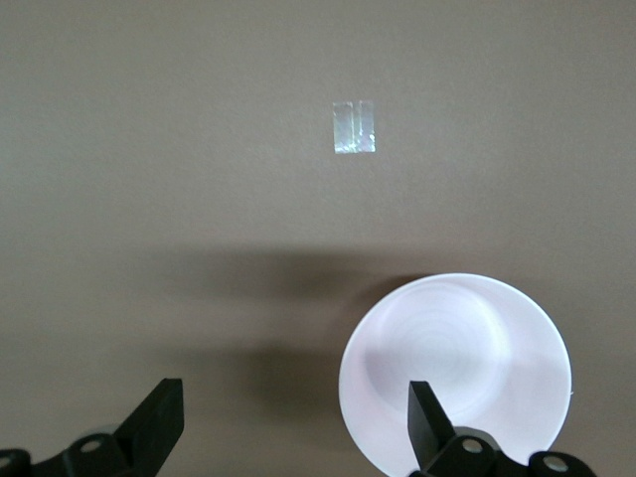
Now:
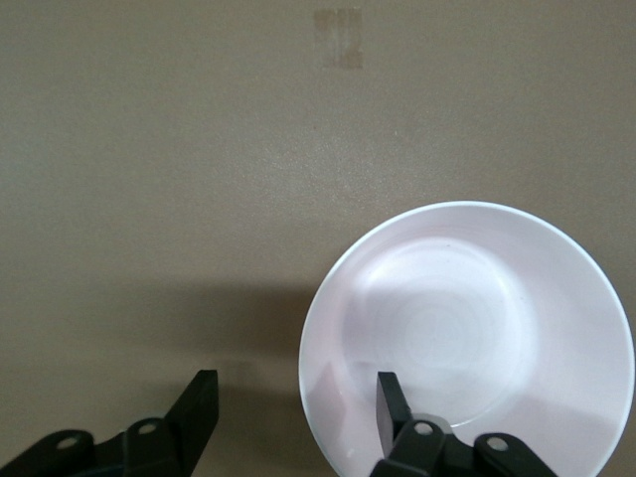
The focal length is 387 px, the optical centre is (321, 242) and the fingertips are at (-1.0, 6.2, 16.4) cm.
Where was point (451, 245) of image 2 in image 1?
[446, 287]
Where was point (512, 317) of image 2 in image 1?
[492, 337]
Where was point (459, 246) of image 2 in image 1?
[452, 288]
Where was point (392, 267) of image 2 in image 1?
[401, 304]
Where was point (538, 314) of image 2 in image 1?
[510, 335]
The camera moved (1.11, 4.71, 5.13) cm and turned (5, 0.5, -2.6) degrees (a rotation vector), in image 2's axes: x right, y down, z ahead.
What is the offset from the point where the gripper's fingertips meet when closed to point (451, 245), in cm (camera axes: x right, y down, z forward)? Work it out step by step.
In image 1: (446, 287)
Lens distortion: small
Without the rotation = (446, 287) rotated by (-5, -0.5, 2.6) degrees = (441, 327)
Parallax in y = 327 − 245 = 82 px
Pixels from centre = 327 − 242 = 85 px
Depth = (focal length × move down − pixels from centre × move ahead) / parallax = (387 × 4.71 − 85 × 5.13) / 82 = (1822.77 − 436.05) / 82 = 1386.72 / 82 = 16.9 cm
Right of the camera = (x − centre x) × depth / focal length = (451 − 321) × 16.9 / 387 = 5.7 cm
Down from the camera = (y − centre y) × depth / focal length = (245 − 242) × 16.9 / 387 = 0.1 cm
From the fingertips = (right, down, depth) − fingertips = (5.7, 0.1, 16.9) − (-1.0, 6.2, 16.4) = (6.7, -6.1, 0.5) cm
Between the fingers? no
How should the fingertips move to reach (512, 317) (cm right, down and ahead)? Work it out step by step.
In image 1: (492, 337)
Lens distortion: small
Without the rotation = (492, 337) rotated by (-5, -0.5, 2.6) degrees = (487, 381)
Parallax in y = 381 − 317 = 64 px
Pixels from centre = 381 − 242 = 139 px
Depth = (focal length × move down − pixels from centre × move ahead) / parallax = (387 × 4.71 − 139 × 5.13) / 64 = (1822.77 − 713.07) / 64 = 1109.7 / 64 = 17.3 cm
Right of the camera = (x − centre x) × depth / focal length = (512 − 321) × 17.3 / 387 = 8.5 cm
Down from the camera = (y − centre y) × depth / focal length = (317 − 242) × 17.3 / 387 = 3.4 cm
From the fingertips = (right, down, depth) − fingertips = (8.5, 3.4, 17.3) − (-1.0, 6.2, 16.4) = (9.5, -2.8, 0.9) cm
Between the fingers? no
